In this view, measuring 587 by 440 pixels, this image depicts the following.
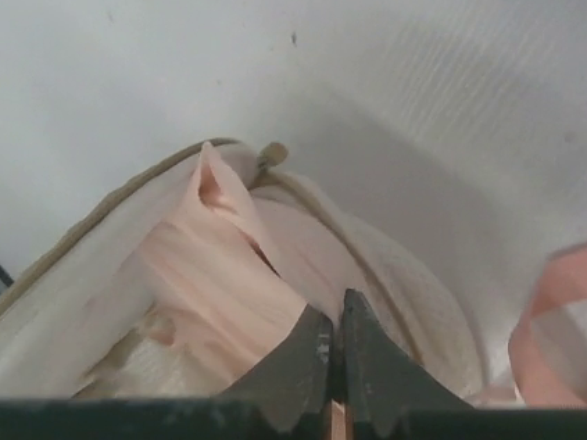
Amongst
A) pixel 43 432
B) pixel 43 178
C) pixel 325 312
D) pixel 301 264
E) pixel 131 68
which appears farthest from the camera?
pixel 43 178

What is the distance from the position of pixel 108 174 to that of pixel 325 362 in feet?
0.945

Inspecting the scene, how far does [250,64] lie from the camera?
0.918 ft

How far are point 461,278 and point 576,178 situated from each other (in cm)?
6.3

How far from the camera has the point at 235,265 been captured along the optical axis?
0.505 ft

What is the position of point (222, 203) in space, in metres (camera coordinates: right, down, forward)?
(-0.019, -0.005, 0.153)

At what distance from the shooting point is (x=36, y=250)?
0.402 metres

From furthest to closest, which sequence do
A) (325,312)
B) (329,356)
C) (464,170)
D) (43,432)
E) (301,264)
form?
(464,170) > (301,264) > (325,312) > (329,356) > (43,432)

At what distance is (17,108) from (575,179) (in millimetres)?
359

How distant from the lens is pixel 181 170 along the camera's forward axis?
0.523 feet

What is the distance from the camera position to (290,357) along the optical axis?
9.5cm

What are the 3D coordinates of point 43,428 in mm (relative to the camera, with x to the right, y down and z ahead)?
(-15, 13, 34)

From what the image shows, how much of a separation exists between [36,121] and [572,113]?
0.334 meters

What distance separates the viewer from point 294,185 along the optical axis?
6.95 inches

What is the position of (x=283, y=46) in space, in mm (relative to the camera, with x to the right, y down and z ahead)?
(-4, -84, 267)

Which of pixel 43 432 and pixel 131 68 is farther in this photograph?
pixel 131 68

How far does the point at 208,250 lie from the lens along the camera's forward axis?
156mm

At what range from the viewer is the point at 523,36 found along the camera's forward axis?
20.6cm

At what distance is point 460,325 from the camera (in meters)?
0.226

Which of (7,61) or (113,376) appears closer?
(113,376)

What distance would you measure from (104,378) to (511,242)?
0.161 meters

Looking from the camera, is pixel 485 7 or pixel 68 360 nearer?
pixel 68 360

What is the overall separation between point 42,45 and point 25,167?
0.279ft
